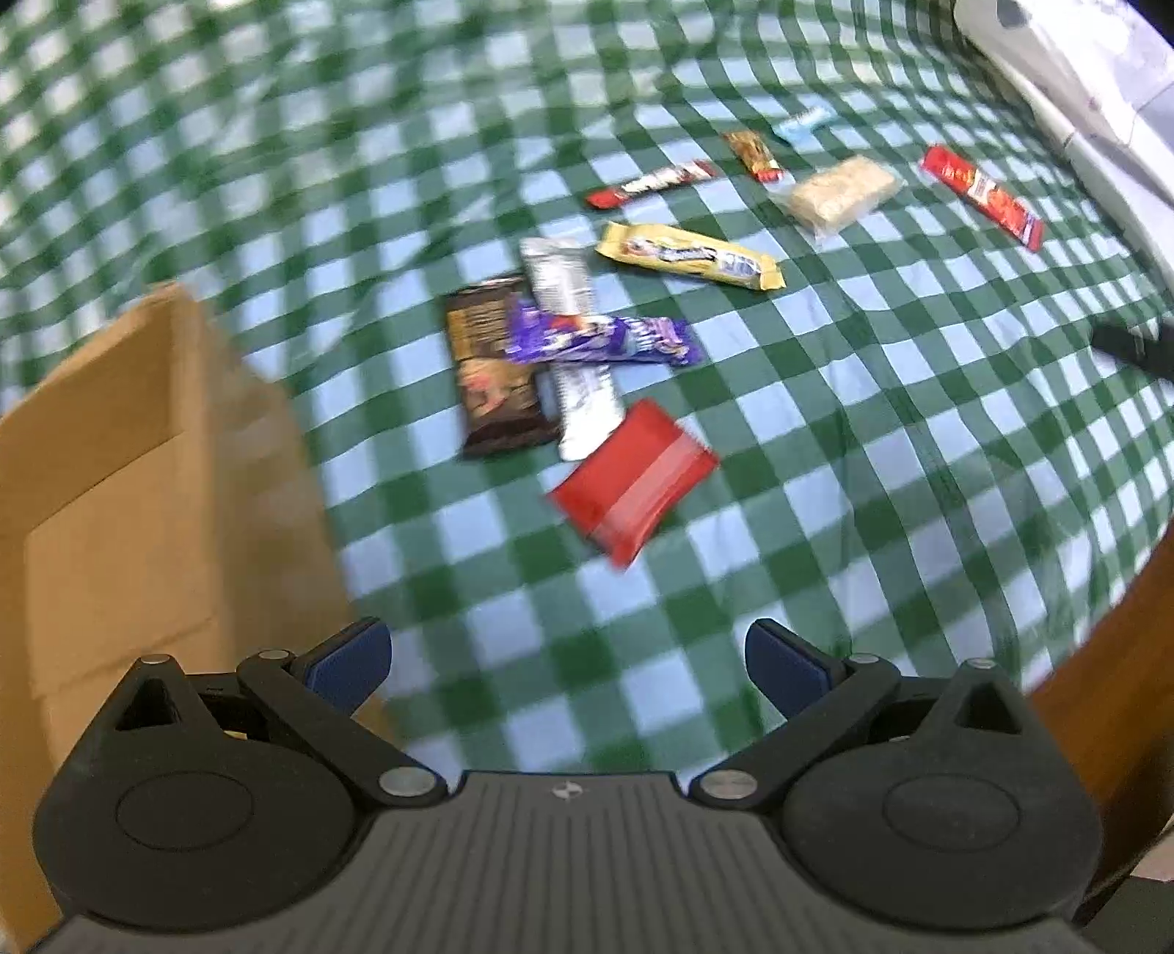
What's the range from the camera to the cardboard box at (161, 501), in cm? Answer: about 27.4 centimetres
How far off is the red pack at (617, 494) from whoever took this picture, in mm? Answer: about 275 millimetres
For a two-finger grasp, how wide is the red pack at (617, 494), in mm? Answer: about 48 millimetres
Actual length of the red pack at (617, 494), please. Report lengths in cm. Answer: about 7.6 centimetres
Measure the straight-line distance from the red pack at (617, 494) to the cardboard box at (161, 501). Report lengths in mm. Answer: about 282 millimetres
